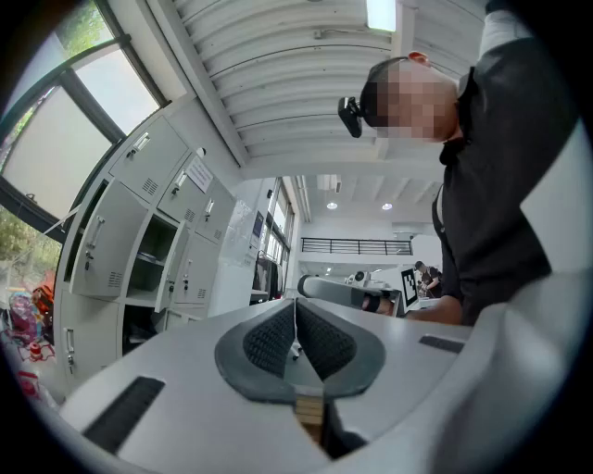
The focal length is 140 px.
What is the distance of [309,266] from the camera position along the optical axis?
6508 millimetres

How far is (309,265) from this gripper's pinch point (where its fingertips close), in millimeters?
6580

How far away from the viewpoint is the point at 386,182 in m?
4.55

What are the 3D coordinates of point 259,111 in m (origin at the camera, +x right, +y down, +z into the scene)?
(-0.429, -1.453, 1.307)

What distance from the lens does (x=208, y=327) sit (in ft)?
0.20

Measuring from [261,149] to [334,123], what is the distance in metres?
1.05

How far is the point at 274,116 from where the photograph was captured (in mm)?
1361

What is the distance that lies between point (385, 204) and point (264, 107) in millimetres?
6148

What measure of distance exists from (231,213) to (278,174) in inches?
42.92

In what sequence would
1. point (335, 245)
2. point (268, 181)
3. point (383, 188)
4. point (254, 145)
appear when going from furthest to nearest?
1. point (335, 245)
2. point (383, 188)
3. point (268, 181)
4. point (254, 145)

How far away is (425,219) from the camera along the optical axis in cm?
547.3

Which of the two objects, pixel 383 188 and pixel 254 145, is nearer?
pixel 254 145

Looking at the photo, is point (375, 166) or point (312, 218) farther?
point (312, 218)

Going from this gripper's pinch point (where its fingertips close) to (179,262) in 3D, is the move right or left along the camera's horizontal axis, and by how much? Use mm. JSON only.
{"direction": "left", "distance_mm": 685}

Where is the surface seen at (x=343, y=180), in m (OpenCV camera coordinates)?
(1.751, -1.995, 4.881)

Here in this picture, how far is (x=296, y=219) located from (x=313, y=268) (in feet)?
7.98

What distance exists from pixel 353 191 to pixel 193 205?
563.7 cm

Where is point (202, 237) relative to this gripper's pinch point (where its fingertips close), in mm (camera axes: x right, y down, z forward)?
(-650, -32, 743)

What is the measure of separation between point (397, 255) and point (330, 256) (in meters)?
3.47

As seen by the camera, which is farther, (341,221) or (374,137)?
(341,221)

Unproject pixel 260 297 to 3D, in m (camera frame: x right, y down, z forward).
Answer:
(-0.569, 1.021, 2.097)

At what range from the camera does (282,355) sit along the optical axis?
8.1cm

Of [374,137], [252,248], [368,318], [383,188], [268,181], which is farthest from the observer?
[383,188]

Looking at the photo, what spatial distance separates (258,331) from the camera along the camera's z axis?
0.221ft

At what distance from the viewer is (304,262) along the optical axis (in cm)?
638.4

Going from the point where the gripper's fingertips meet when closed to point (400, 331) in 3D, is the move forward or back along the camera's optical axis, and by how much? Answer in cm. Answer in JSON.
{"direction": "back", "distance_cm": 5.8}

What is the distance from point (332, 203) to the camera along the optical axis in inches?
238.10
